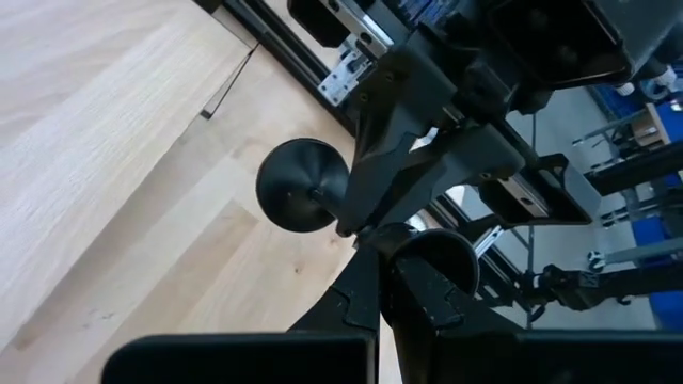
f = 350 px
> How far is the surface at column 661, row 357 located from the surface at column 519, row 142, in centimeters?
14.6 centimeters
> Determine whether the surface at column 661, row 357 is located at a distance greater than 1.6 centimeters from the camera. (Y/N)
Y
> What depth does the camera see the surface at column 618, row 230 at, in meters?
4.189 meters
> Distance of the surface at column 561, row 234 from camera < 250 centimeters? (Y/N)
N
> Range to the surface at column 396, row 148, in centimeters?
14.6 centimeters
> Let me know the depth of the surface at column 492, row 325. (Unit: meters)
0.058 meters
